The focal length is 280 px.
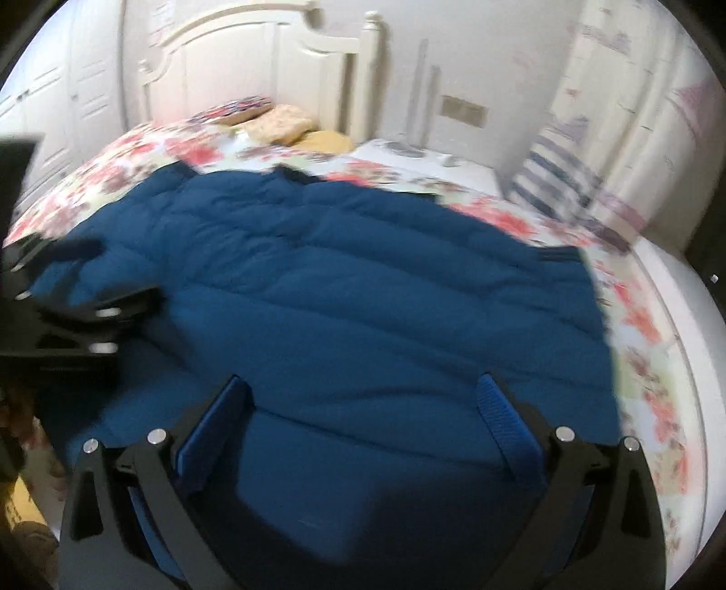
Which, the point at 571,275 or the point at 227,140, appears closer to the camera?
the point at 571,275

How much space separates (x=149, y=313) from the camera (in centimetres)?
13.3

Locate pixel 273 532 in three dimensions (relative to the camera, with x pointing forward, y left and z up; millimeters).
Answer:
(69, 31, -82)

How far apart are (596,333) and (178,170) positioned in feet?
1.44

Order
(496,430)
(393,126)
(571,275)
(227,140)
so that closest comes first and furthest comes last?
(496,430) → (571,275) → (227,140) → (393,126)

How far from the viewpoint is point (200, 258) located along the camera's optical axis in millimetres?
156

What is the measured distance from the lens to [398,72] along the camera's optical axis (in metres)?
0.83

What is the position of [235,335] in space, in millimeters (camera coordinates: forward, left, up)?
(127, 62, -18)

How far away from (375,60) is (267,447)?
3.885ft

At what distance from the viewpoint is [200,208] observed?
7.24 inches

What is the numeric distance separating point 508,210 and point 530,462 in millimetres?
406

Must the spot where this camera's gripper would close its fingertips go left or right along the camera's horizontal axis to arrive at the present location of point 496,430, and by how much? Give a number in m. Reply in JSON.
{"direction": "right", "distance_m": 0.051}

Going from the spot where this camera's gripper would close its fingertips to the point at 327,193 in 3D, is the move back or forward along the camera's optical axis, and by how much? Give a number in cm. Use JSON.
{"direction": "forward", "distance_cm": 7.0}

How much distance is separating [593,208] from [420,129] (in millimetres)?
810

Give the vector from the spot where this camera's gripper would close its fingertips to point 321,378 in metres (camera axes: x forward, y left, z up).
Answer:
(-0.014, 0.019, 0.003)

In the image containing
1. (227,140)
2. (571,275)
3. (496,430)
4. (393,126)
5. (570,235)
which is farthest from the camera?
(393,126)

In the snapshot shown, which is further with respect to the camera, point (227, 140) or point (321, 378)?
point (227, 140)

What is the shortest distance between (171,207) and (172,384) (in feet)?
0.54

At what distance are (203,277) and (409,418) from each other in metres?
0.14

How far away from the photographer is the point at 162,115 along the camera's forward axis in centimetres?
112.7

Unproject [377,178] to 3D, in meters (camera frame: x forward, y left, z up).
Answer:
(0.382, -0.022, 0.174)

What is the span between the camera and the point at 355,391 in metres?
0.11

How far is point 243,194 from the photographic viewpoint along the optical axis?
0.20m

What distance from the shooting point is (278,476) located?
0.282 feet

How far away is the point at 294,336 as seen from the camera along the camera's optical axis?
0.420ft

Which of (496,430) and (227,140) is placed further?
(227,140)

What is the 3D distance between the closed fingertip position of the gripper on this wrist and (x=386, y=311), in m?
0.03
